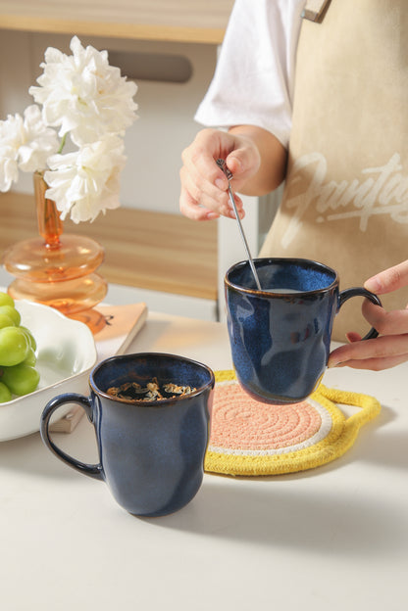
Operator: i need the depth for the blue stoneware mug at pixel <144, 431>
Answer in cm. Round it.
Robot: 78 centimeters
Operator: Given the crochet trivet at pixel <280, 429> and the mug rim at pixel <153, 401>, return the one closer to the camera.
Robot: The mug rim
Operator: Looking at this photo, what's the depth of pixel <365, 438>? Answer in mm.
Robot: 935 millimeters
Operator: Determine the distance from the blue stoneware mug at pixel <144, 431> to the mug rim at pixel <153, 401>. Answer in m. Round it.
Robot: 0.02 meters
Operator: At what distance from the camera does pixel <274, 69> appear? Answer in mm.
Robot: 1290 millimeters
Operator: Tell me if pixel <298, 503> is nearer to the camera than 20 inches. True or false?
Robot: False
